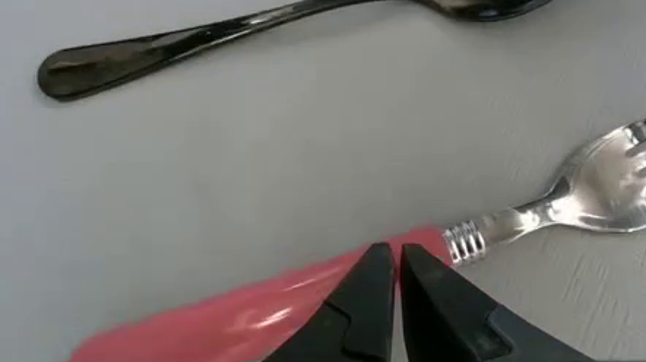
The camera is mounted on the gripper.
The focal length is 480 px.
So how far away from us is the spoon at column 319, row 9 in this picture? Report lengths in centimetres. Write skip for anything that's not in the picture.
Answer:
16.0 cm
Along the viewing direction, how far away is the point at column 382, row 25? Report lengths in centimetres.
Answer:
15.9 cm
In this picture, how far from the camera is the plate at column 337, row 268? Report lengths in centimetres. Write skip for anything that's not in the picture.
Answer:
skip
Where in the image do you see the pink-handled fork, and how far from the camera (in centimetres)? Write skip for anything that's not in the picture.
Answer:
column 627, row 178, 12.9 cm
